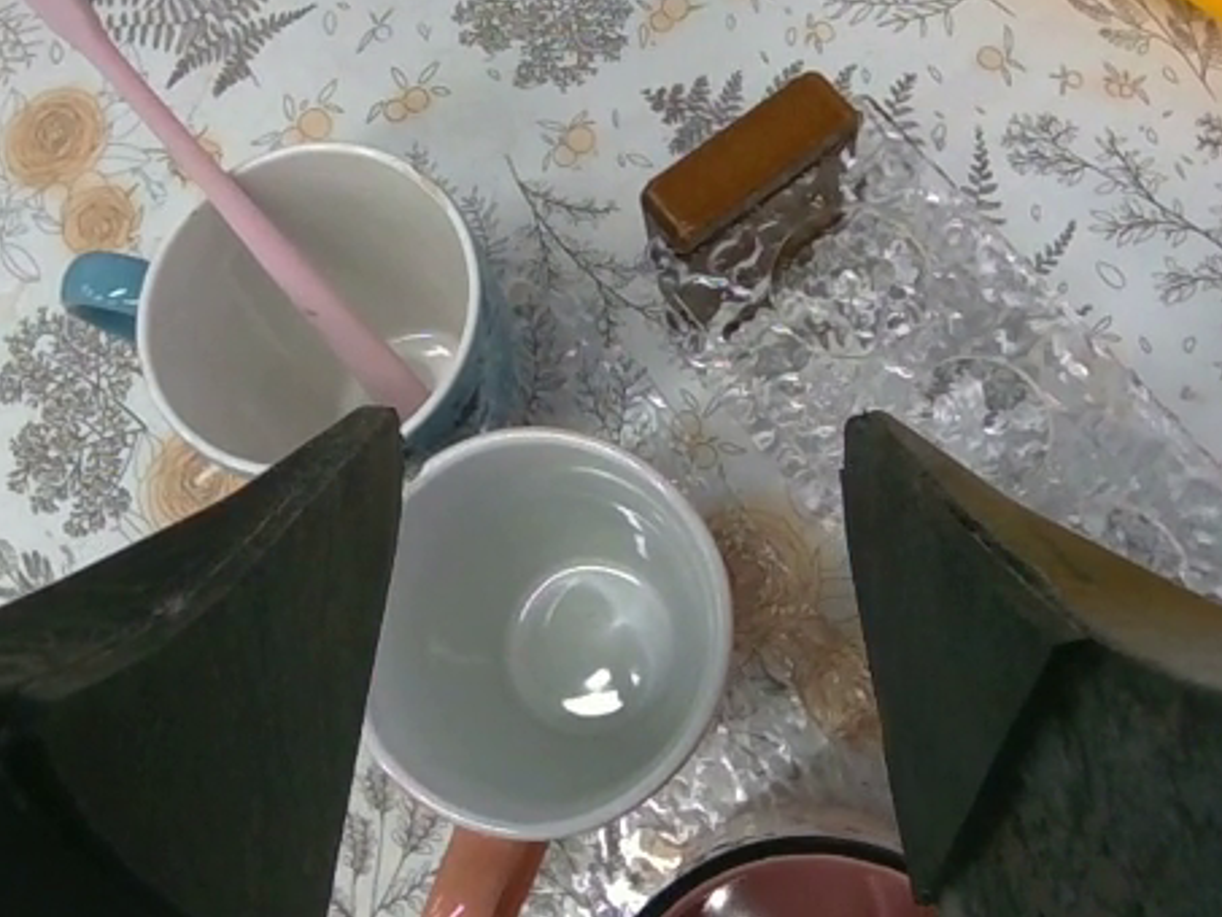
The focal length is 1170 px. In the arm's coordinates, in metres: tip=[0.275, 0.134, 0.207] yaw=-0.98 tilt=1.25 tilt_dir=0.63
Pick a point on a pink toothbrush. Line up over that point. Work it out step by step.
Pink toothbrush: pixel (246, 225)
Spot straight below the gripper: (682, 559)
Error right in the image ≈ -0.105 m
Error up in the image ≈ 0.081 m
Image right, in the arm's axes = (cos(yaw), sin(yaw)) = (cos(-0.98), sin(-0.98)) = (0.557, -0.830)
Image up, in the arm's axes = (-sin(yaw), cos(yaw)) = (0.830, 0.557)
Move = error right · image right + error up · image up = -0.105 · (0.557, -0.830) + 0.081 · (0.830, 0.557) = (0.009, 0.132) m
Target = tip + move = (0.275, 0.134) + (0.009, 0.132) = (0.284, 0.266) m
Length of the move = √(0.009² + 0.132²) = 0.132 m
Lined up before moving (within 0.02 m)? 0.132 ≥ 0.02, so no
